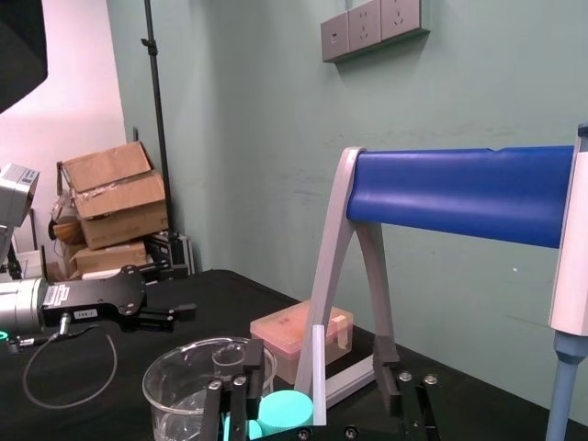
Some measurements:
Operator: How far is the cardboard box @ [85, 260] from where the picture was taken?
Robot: 63.2 in
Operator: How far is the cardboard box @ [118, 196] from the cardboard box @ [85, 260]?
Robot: 12.7 in
